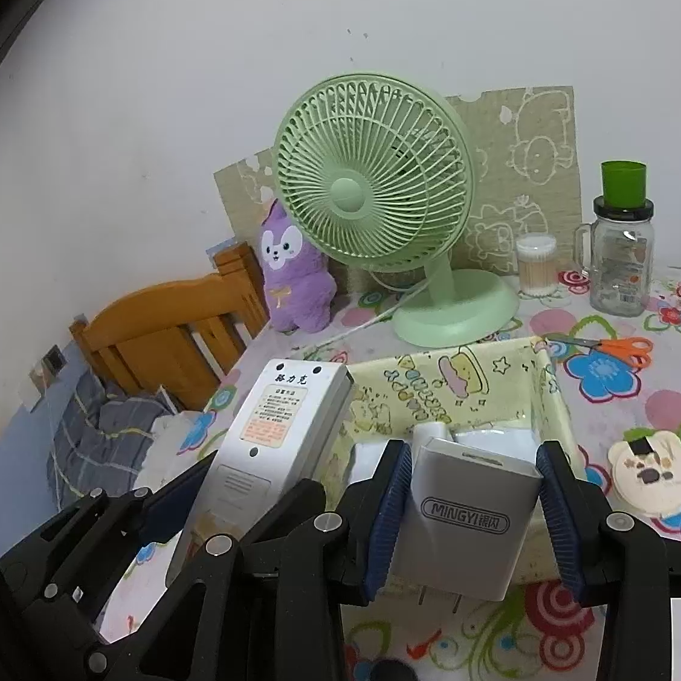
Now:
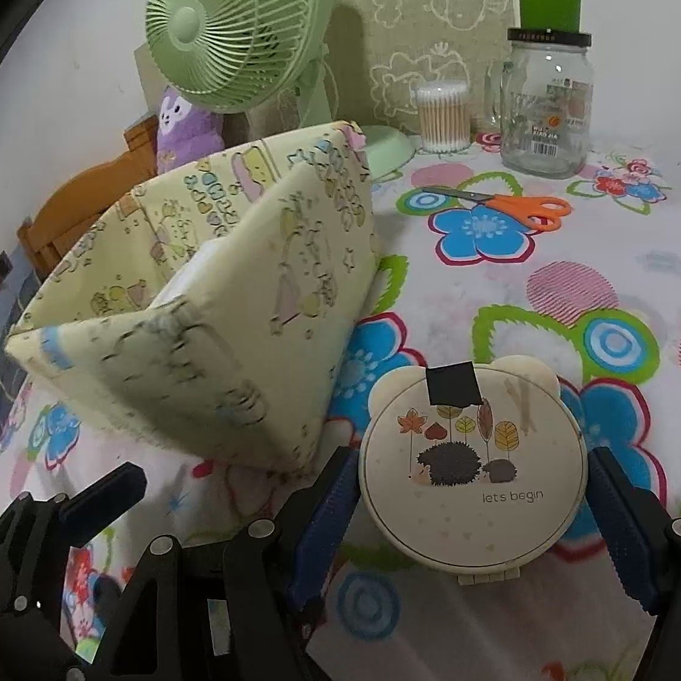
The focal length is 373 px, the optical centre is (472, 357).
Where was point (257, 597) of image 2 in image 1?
on the gripper
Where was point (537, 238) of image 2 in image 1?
[640, 375]
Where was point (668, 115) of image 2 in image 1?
out of view
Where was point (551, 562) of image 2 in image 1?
out of view
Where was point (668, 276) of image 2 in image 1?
out of view
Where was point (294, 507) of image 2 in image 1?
on the gripper
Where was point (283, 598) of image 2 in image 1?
on the gripper
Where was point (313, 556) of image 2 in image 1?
on the gripper
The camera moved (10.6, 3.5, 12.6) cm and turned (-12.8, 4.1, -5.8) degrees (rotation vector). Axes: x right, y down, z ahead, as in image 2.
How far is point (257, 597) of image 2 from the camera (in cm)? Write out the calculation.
Match in image 1: it moves with the camera, so can't triangulate
Depth ~ 5.1 cm
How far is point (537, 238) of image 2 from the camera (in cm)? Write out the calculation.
Match in image 1: (640, 375)
Lens distortion: too large to triangulate
Depth ~ 24.6 cm
